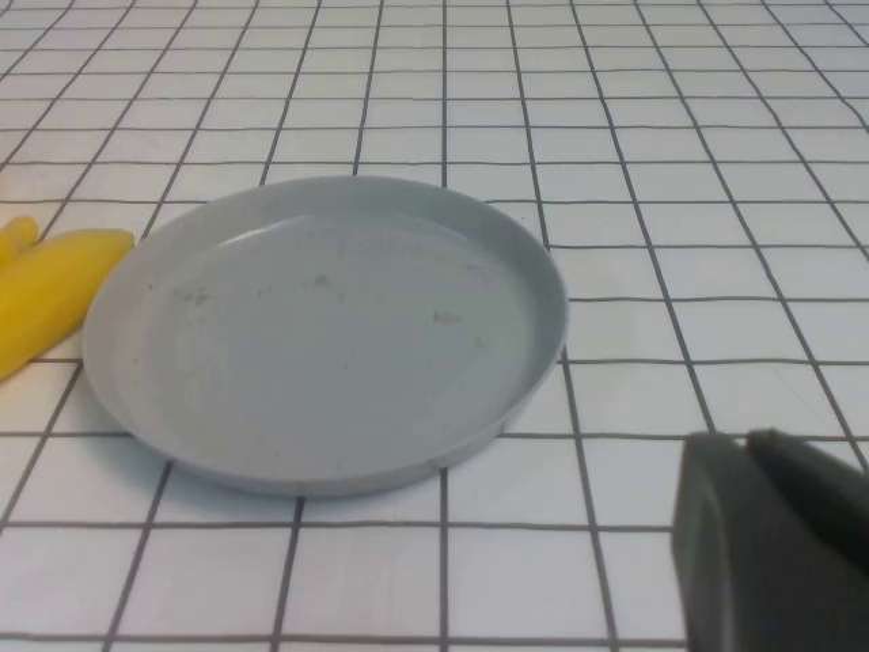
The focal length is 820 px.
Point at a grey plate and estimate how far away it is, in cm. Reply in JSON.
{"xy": [333, 336], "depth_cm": 35.4}
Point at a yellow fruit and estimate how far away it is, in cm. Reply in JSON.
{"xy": [49, 285], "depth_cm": 34.8}
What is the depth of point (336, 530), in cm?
28.2
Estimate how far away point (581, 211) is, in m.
0.443
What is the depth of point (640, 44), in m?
0.624
